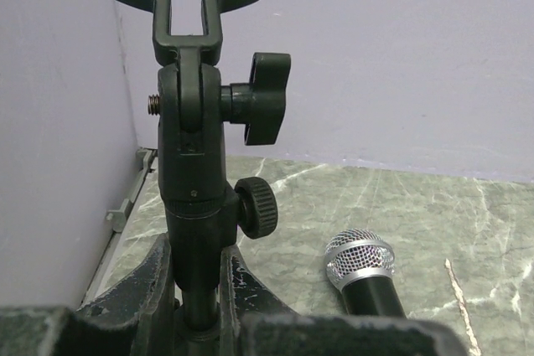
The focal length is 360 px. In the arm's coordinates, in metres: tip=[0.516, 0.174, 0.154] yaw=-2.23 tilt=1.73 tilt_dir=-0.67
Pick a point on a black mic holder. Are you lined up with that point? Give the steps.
Black mic holder: at (192, 159)
Spot straight below the gripper: (203, 245)
Error right in the image: about -0.001 m
Error up in the image: about -0.007 m (measured parallel to the ground, though from here the point appears above the landing spot)
Image right, in the arm's axes = (cos(yaw), sin(yaw)) = (cos(-2.23), sin(-2.23)) = (-0.612, -0.790)
Image up, in the arm's axes = (-sin(yaw), cos(yaw)) = (0.790, -0.612)
Move = error right * image right + error up * image up = -0.001 * (-0.612, -0.790) + (-0.007) * (0.790, -0.612) = (-0.005, 0.005) m
New position = tip + move = (0.516, 0.174) + (-0.005, 0.005) = (0.511, 0.179) m
Length of the move = sqrt((-0.005)^2 + 0.005^2) = 0.007 m
Lined up (within 0.02 m)? 0.007 < 0.02, so yes
